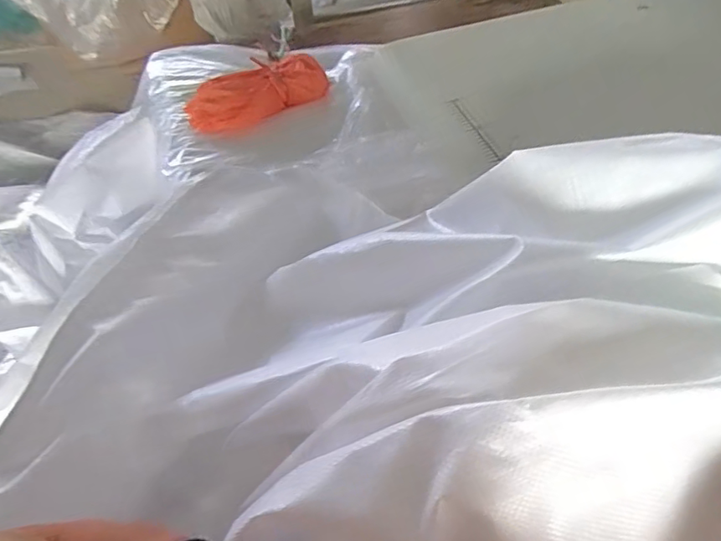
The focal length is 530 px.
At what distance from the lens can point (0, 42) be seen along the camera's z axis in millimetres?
1934

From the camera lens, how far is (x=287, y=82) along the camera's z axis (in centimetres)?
94.8

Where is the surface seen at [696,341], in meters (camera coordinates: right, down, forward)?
(0.198, 0.042, 0.297)

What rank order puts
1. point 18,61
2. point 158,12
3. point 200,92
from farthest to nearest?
point 18,61 → point 158,12 → point 200,92

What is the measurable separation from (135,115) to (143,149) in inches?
2.84

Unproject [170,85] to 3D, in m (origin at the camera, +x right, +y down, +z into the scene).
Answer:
(-0.354, -0.349, 1.034)

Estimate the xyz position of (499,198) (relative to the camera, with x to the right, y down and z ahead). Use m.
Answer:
(0.114, -0.059, 0.426)

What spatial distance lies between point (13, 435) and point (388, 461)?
37.4cm

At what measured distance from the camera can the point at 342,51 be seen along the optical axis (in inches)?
40.12

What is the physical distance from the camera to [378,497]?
0.282 meters

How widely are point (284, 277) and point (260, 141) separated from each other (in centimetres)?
41.0

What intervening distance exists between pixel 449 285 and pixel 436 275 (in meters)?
0.016

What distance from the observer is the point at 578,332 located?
0.954 ft

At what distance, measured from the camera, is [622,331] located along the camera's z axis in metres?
0.296

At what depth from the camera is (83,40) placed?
1.658 m

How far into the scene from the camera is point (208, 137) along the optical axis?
3.016 feet

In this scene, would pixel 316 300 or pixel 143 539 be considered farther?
pixel 316 300

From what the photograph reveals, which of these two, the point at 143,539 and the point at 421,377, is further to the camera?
the point at 143,539

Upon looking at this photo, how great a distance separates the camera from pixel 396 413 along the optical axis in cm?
30.1

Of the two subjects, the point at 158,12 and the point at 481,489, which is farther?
the point at 158,12

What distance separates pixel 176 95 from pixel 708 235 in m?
0.916

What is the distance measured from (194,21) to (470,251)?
1.498 metres

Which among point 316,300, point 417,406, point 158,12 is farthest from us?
point 158,12
